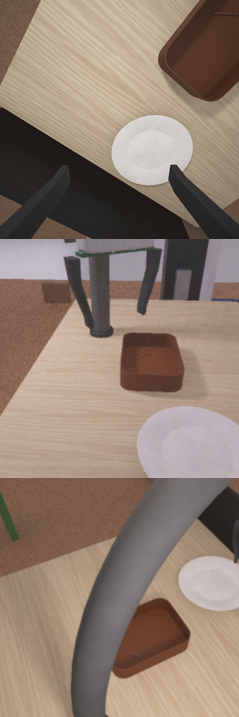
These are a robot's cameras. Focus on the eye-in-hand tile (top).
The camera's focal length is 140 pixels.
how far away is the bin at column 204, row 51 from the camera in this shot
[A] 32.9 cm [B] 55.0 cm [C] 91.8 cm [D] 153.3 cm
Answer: A
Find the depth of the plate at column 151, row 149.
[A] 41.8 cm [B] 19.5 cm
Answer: A
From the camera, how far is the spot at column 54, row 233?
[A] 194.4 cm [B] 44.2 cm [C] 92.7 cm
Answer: A
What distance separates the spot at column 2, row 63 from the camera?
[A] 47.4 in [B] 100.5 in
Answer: A
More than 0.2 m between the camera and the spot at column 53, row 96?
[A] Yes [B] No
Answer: A
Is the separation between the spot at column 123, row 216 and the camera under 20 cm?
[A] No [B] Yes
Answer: A
